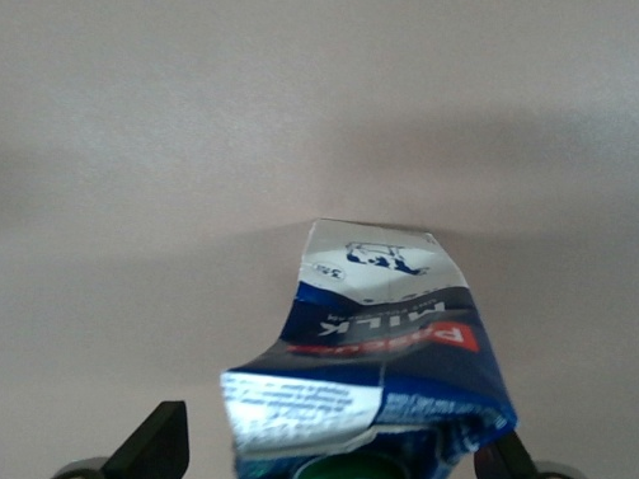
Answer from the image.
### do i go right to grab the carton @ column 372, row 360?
Yes.

